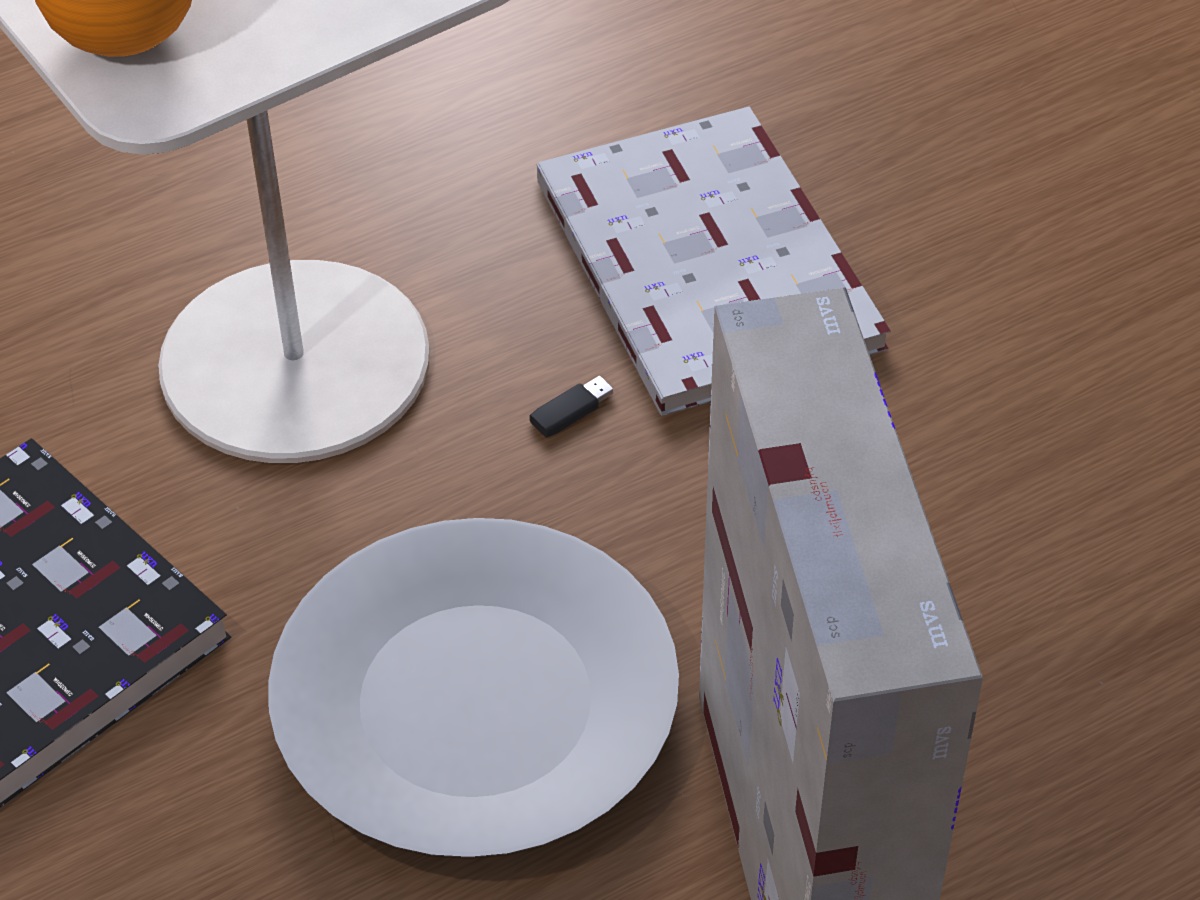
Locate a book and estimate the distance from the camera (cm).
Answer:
(693, 242), 136.7 cm

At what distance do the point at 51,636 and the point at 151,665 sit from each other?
0.054 meters

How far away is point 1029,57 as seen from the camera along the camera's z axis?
1.491 m

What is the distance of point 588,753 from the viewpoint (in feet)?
3.786

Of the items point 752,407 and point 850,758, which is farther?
point 752,407

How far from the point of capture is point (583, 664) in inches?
46.94

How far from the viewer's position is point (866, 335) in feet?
4.329

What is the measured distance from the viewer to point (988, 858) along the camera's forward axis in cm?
112.4

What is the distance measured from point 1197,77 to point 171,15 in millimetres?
710

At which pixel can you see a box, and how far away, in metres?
(826,618), 0.869 metres

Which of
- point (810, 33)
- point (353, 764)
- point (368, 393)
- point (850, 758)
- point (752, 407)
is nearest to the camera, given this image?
point (850, 758)

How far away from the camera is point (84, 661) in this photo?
117.7cm

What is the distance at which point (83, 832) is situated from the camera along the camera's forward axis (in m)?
1.137

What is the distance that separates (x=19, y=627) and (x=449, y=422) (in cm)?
25.5

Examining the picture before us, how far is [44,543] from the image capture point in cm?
122.5

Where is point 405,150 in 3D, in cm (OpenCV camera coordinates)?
(-11.6, -17.9, 144.1)

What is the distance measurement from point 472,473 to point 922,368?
0.838ft

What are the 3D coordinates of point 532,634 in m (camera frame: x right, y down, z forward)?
(-0.034, 0.092, 1.204)

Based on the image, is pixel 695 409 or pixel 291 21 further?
pixel 695 409
